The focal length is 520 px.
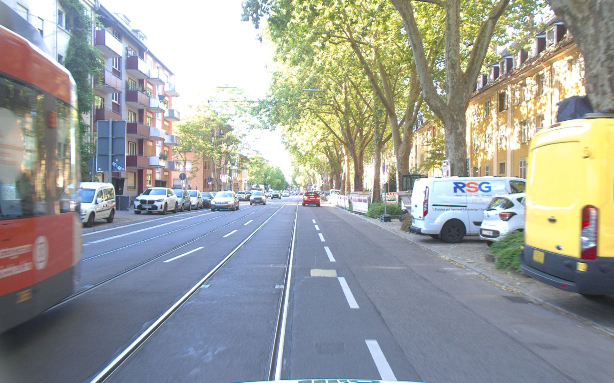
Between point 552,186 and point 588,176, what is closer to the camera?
point 588,176

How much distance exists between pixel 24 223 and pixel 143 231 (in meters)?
14.5

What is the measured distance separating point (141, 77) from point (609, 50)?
45.6 metres

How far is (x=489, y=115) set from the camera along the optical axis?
47358 mm

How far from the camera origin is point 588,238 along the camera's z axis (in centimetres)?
627

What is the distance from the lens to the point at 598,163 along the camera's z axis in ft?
20.4

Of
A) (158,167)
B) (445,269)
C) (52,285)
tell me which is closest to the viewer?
(52,285)

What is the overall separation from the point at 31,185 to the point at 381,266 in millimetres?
7122

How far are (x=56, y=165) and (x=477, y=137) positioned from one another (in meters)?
48.8

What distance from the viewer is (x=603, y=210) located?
617cm

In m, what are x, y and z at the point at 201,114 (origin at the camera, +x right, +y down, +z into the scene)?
(-15.58, -10.05, 73.10)

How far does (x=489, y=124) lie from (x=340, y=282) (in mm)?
42655

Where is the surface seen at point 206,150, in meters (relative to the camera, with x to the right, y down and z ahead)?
(-15.01, -5.22, 73.64)

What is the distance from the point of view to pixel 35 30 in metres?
5.79

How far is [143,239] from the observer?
15511mm

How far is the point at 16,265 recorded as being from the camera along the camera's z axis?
4804mm

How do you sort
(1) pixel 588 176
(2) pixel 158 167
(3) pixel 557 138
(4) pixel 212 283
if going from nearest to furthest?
1. (1) pixel 588 176
2. (3) pixel 557 138
3. (4) pixel 212 283
4. (2) pixel 158 167

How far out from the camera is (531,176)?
26.1 ft

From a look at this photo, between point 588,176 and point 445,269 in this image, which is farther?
point 445,269

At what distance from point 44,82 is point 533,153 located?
6.61 meters

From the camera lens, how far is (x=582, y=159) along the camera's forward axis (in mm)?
6411

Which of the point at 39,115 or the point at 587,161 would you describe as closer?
the point at 39,115

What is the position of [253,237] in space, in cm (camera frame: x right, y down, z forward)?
(-186, 151, 1643)
